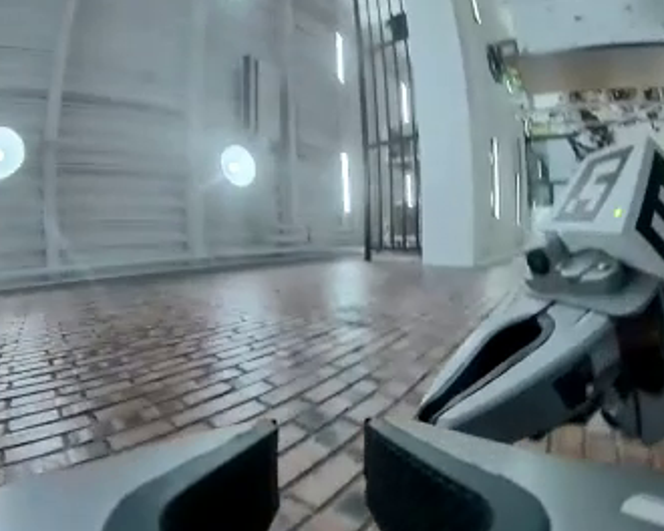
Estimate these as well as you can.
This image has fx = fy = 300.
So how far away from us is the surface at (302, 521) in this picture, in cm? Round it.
Depth: 30 cm.
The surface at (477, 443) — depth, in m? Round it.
About 0.08 m.
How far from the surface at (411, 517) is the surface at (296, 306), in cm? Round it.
Roughly 145 cm.
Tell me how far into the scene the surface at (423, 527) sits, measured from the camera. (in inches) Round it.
I'd estimate 3 in.
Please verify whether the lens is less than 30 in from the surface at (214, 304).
nope
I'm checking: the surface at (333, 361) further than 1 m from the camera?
nope
